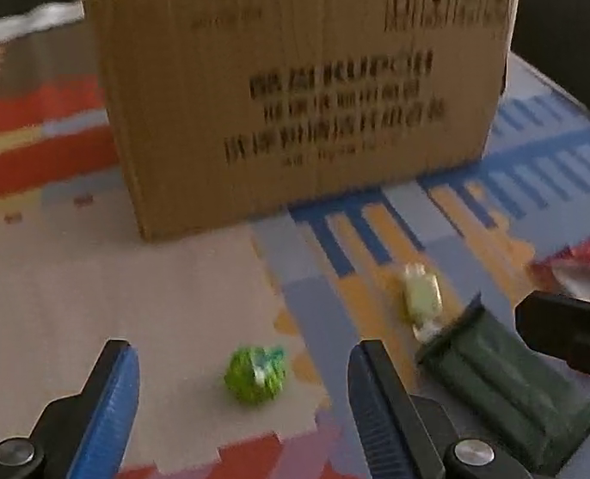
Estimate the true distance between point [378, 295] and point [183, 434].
0.121 metres.
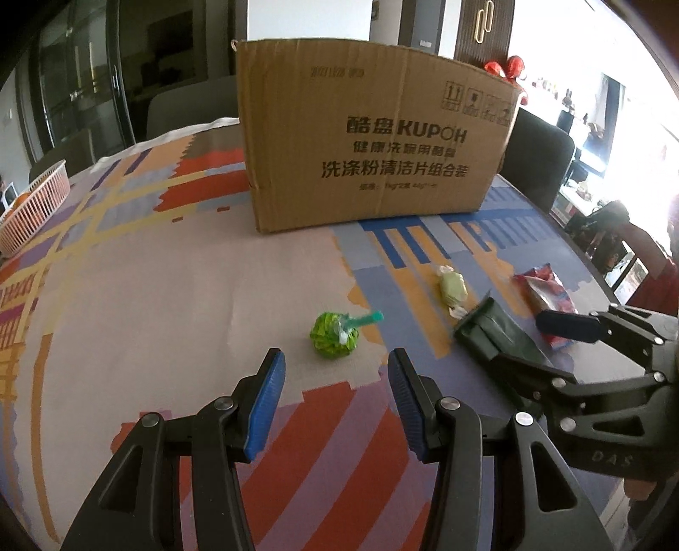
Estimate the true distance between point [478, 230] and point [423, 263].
0.094 metres.
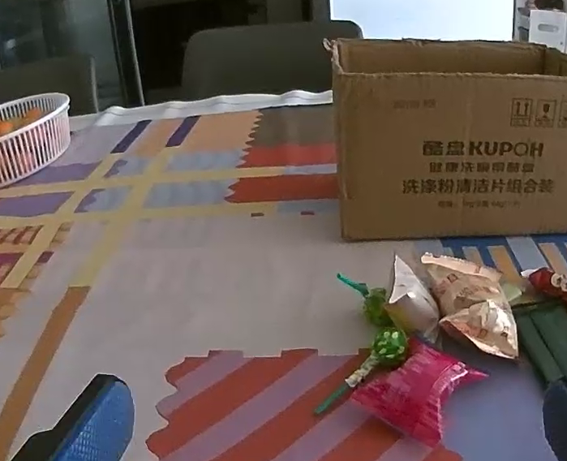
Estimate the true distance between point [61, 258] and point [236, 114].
0.411 metres.
